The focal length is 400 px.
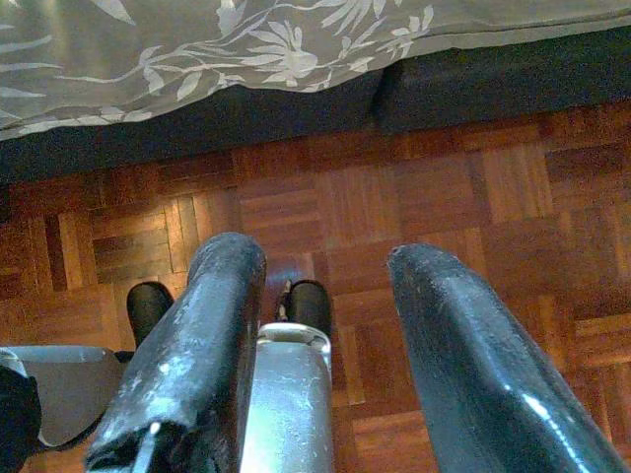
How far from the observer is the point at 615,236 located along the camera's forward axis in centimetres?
68.7

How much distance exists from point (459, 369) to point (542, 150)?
29.33 inches

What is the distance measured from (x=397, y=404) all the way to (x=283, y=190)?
410mm

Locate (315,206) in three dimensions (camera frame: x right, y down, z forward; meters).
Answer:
(0.002, -0.044, 0.679)

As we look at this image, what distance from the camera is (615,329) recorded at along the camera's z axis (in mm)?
679

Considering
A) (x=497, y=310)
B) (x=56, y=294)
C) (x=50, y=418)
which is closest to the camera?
(x=497, y=310)

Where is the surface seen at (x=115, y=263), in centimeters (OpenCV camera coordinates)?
(-33.6, 5.3, 66.8)

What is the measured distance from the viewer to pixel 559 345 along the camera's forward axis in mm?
679

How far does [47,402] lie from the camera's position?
30.6 centimetres

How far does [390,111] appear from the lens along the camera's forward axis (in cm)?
56.5

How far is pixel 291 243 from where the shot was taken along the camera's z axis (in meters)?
0.68

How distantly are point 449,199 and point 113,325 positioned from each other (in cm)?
60.8

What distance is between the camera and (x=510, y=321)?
64mm

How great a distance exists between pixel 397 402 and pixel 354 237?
28.7 centimetres

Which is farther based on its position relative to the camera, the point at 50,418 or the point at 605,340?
the point at 605,340

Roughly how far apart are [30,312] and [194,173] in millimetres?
363

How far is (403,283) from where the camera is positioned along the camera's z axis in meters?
0.09

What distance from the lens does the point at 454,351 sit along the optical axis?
2.54 inches

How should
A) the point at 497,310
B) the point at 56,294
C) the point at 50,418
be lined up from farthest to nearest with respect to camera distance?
the point at 56,294, the point at 50,418, the point at 497,310

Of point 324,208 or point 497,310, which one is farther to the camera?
point 324,208

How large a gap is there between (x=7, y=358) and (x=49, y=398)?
0.152 ft

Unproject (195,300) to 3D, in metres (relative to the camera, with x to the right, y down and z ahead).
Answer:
(-0.020, 0.011, 0.066)
